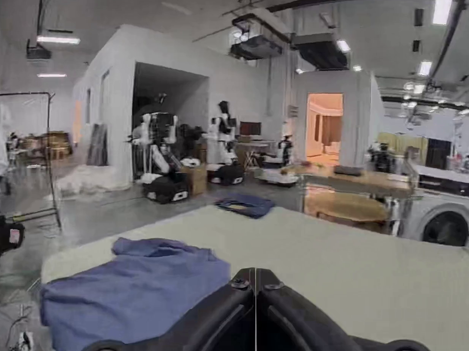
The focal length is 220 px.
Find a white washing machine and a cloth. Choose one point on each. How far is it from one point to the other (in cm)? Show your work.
White washing machine: pixel (435, 211), depth ≈ 100.0 cm
Cloth: pixel (254, 207), depth ≈ 108.5 cm
Gap across the image ≈ 110.9 cm
Depth gap = 108.5 − 100.0 = 8.5 cm
Total distance = √(gap across the image² + depth gap²) = √(110.9² + 8.5²) = 111.2 cm
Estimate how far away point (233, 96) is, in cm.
537.8
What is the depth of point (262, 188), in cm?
387.0
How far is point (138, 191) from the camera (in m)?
3.127
